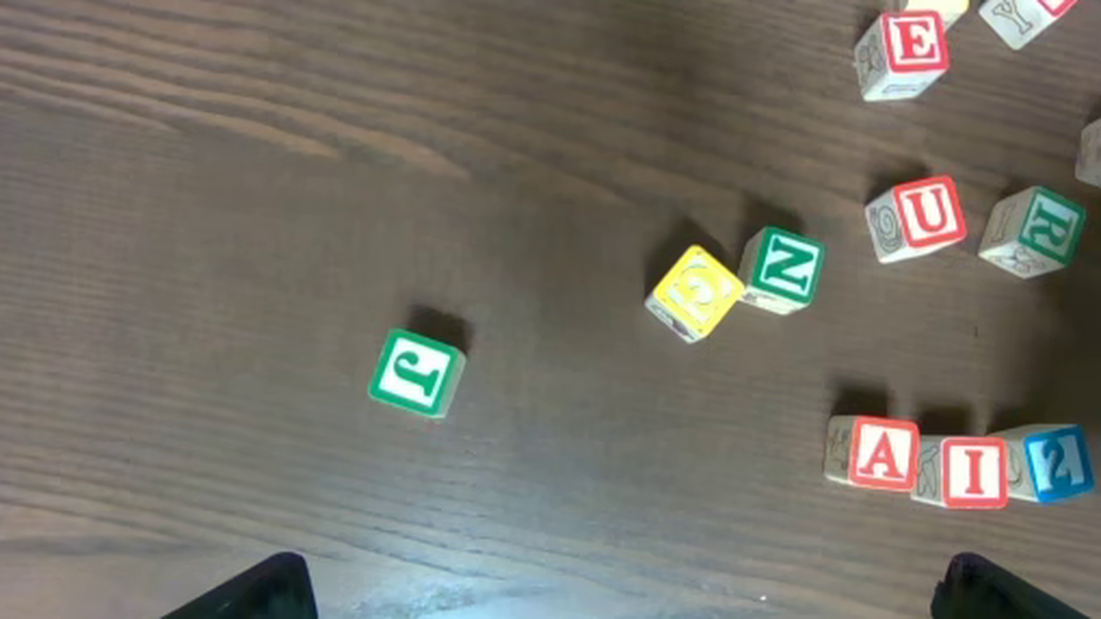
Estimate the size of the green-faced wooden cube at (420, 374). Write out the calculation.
Actual size: about 3.3 cm
Opposite edges: (379, 361), (455, 386)
Apparent size = sqrt((455 - 379)^2 + (386 - 361)^2) = 80 px
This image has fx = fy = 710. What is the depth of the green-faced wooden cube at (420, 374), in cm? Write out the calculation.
Depth = focal length * actual size / apparent size = 710 * 3.3 / 80 = 29.3 cm
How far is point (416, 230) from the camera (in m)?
0.328
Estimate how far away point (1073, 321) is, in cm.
35.3
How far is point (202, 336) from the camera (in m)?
0.314
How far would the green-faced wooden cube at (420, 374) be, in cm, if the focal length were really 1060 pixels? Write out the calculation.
Depth = focal length * actual size / apparent size = 1060 * 3.3 / 80 = 43.7 cm
